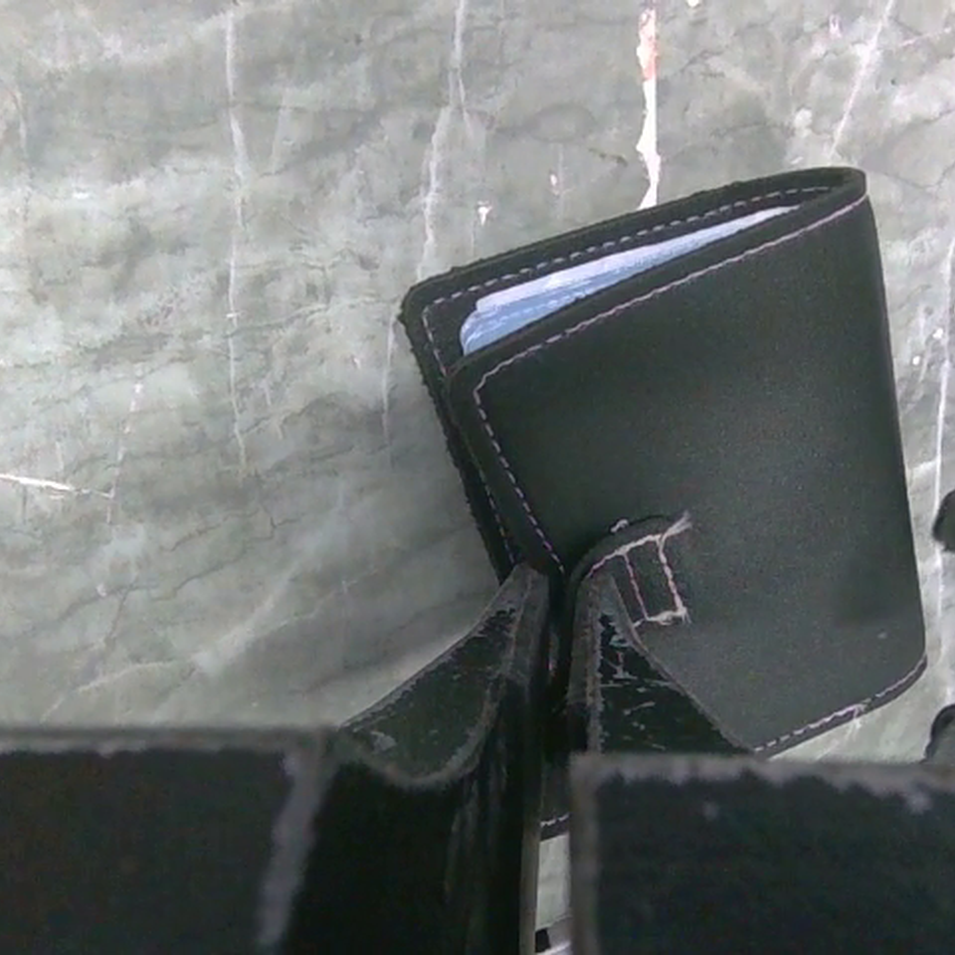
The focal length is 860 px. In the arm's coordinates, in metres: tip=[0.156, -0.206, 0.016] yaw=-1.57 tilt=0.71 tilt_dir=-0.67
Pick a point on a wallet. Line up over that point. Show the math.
Wallet: at (655, 353)
Spot straight below the gripper: (525, 544)
Offset right in the image ≈ 0.010 m
Offset up in the image ≈ 0.041 m
Image right, in the arm's axes = (cos(yaw), sin(yaw)) = (cos(-1.57), sin(-1.57)) = (0.001, -1.000)
Image up, in the arm's axes = (-sin(yaw), cos(yaw)) = (1.000, 0.001)
Move = offset right * image right + offset up * image up = 0.010 * (0.001, -1.000) + 0.041 * (1.000, 0.001) = (0.041, -0.010) m
New position = tip + move = (0.156, -0.206) + (0.041, -0.010) = (0.197, -0.216) m
Distance to move = sqrt(0.041^2 + (-0.010)^2) = 0.042 m
Lined up to begin with (within 0.02 m)? 0.042 >= 0.02, so no
